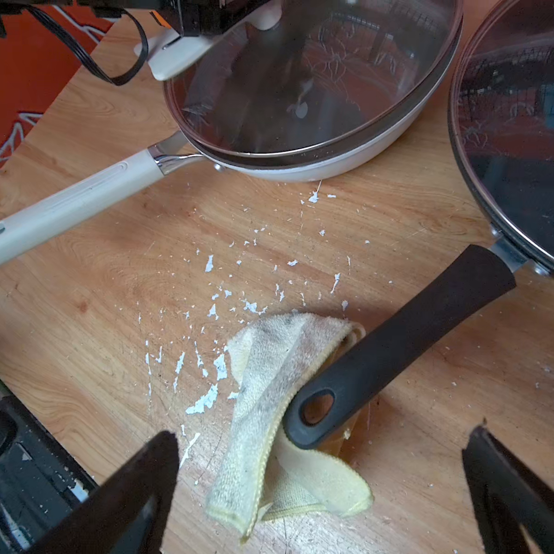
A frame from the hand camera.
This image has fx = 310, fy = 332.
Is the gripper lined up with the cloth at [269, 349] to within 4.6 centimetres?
no
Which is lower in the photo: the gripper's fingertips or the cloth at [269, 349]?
the gripper's fingertips
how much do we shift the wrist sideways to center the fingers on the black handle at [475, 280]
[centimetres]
right by 9.3 centimetres
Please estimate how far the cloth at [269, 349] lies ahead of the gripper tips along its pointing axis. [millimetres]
148 millimetres
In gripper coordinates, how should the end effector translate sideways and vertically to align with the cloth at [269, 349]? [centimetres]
left by 4.8 centimetres / down by 8.8 centimetres
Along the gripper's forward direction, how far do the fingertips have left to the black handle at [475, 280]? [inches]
4.2 inches
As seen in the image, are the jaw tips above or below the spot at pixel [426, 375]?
below
